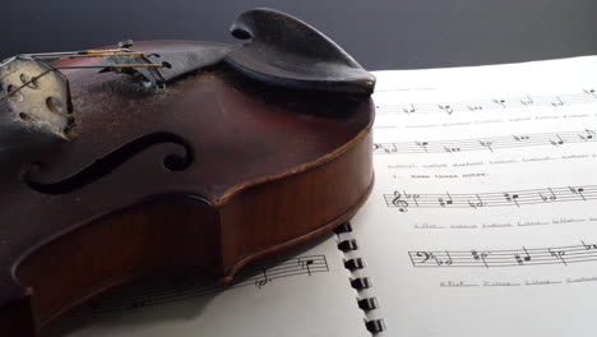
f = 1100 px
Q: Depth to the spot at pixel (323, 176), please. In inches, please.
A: around 19.0 inches
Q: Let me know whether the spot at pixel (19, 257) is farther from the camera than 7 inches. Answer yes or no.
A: yes
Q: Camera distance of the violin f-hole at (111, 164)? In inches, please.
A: around 18.1 inches
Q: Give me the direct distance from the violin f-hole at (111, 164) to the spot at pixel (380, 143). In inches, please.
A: around 6.9 inches
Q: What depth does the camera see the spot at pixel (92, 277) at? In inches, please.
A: around 17.8 inches
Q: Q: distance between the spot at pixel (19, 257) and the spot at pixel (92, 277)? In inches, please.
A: around 1.7 inches
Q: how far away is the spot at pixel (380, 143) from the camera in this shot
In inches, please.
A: around 23.1 inches
